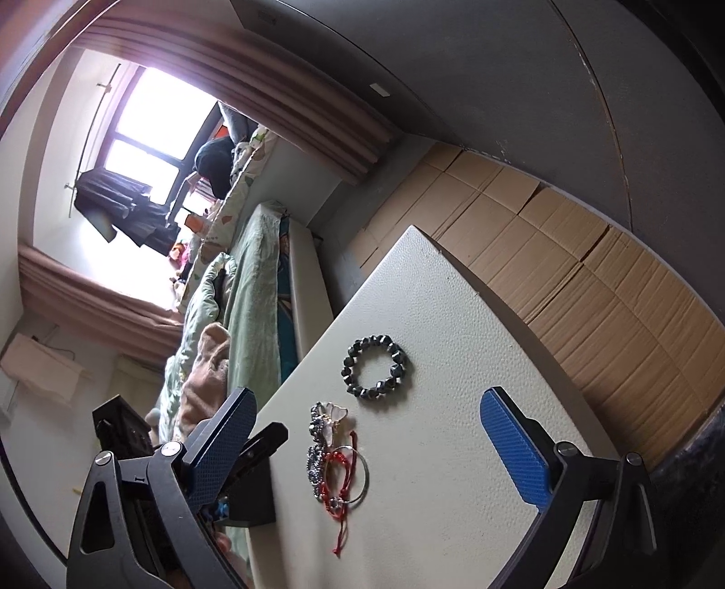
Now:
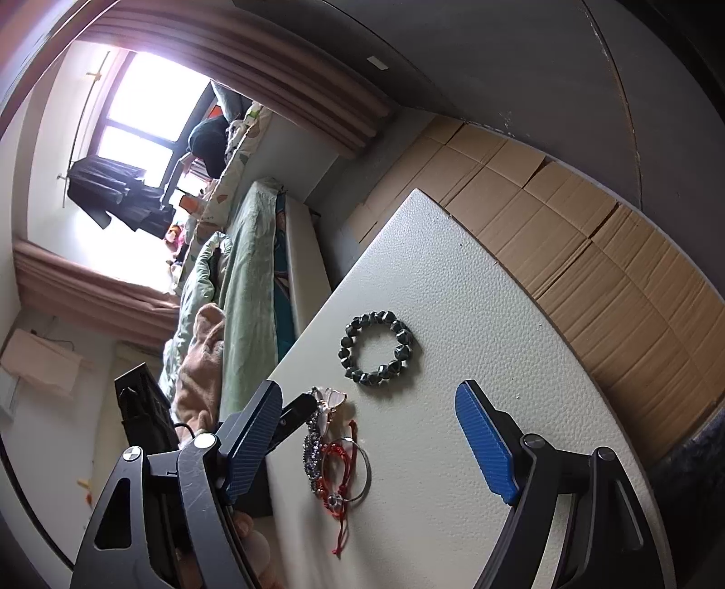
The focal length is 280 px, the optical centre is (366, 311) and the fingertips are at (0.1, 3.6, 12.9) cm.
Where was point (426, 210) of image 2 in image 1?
[419, 245]
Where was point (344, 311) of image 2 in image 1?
[346, 335]
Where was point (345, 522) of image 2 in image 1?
[345, 523]
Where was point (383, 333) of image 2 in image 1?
[380, 354]
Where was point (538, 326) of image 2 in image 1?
[509, 347]
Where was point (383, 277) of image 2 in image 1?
[381, 306]
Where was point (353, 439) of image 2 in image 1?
[353, 447]
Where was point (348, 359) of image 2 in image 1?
[350, 377]
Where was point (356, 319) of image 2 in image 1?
[357, 342]
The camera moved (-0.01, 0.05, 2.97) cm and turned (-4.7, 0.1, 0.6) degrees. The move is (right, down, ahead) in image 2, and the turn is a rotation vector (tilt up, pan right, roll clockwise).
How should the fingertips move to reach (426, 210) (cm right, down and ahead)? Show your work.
Same point in image 1: (419, 245)
Lens distortion: too large to triangulate
Estimated depth: about 20.0 cm
Right of the camera: about 4.5 cm
Down from the camera: about -7.8 cm
Offset = (right, down, depth) - fingertips = (4.5, -7.8, 20.0) - (0.1, 3.6, 12.9) = (4.4, -11.4, 7.1) cm
Between the fingers? no
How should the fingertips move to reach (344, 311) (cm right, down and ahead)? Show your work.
Same point in image 1: (346, 335)
Lens distortion: small
With the camera's turn undone = (346, 335) rotated by (4.7, -0.1, -0.6) degrees = (346, 312)
Disparity in x = 346 - 344 = 2 px, too small to triangulate
Estimated depth: about 25.0 cm
Right of the camera = (x - centre x) * depth / focal length = (344 - 366) * 25.0 / 280 = -2.0 cm
Down from the camera = (y - centre y) * depth / focal length = (311 - 311) * 25.0 / 280 = 0.0 cm
Offset = (right, down, depth) - fingertips = (-2.0, 0.0, 25.0) - (0.1, 3.6, 12.9) = (-2.1, -3.6, 12.1) cm
Between the fingers? no
